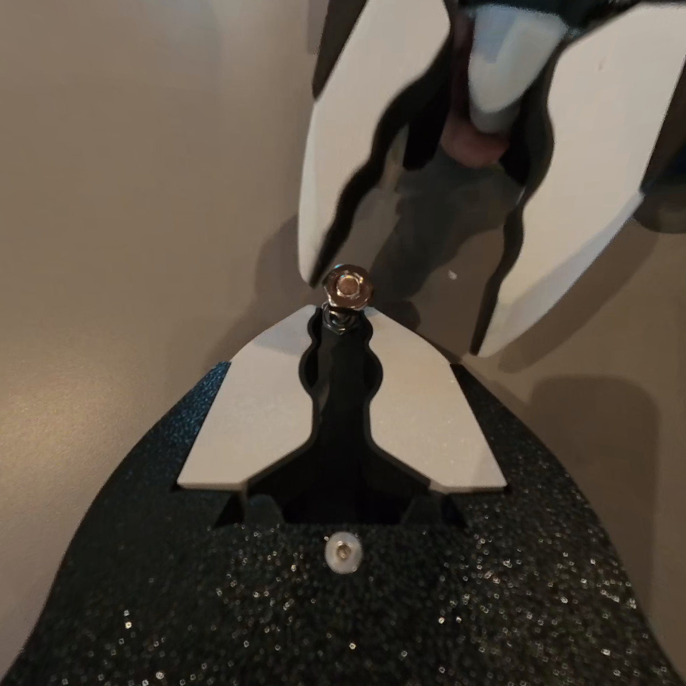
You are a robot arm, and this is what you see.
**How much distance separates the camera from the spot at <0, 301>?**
Roughly 0.135 meters.

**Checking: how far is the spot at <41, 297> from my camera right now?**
Roughly 0.137 meters from the viewpoint.

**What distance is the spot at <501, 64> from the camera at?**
About 0.099 meters.

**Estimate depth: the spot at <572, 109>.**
0.077 meters.

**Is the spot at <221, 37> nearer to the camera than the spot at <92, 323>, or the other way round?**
The closer one is the spot at <92, 323>.

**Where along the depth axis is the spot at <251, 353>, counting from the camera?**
0.099 meters.

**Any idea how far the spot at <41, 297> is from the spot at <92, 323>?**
~0.026 meters

